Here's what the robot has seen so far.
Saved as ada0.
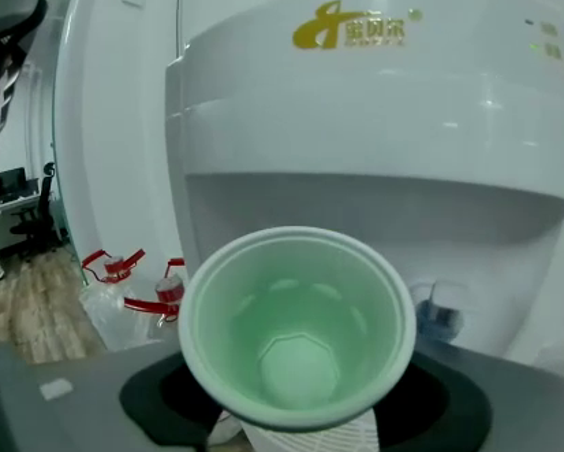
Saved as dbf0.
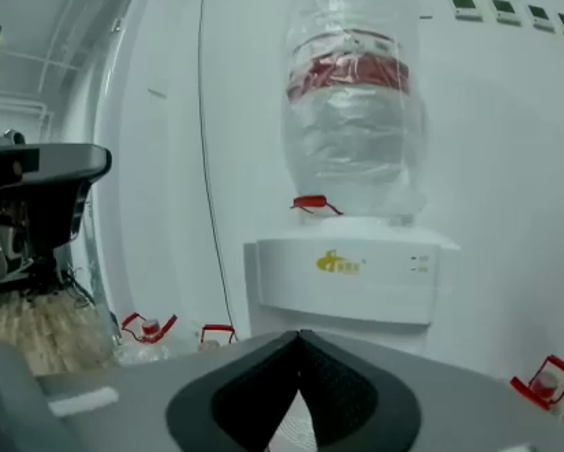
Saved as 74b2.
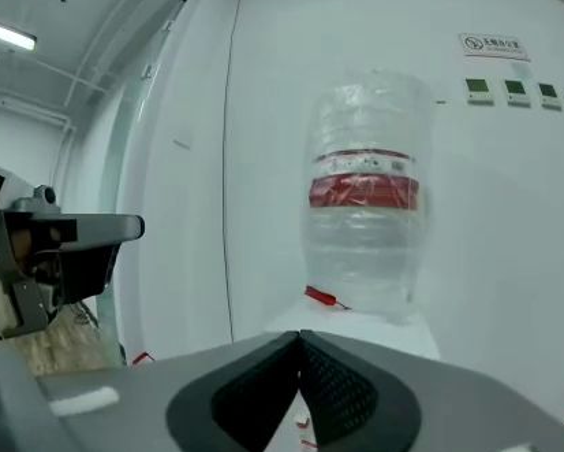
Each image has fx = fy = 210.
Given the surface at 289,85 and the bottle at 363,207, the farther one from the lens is the surface at 289,85.
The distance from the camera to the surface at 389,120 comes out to 12.9 inches.
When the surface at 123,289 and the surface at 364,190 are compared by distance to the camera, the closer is the surface at 364,190.
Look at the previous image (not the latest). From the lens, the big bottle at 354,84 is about 9.9 inches away.
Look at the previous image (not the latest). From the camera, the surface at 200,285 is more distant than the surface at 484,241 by 17.4 inches.
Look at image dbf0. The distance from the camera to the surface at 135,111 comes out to 27.3 inches.
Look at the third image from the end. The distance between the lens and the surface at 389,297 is 2.6 inches.
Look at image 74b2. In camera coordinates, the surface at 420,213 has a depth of 13.2 inches.
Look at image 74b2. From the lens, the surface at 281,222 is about 27.0 inches away.
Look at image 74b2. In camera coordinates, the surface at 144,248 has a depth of 30.0 inches.
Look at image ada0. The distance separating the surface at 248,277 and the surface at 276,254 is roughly 0.6 inches.
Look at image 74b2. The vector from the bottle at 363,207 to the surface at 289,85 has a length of 26.0 inches.
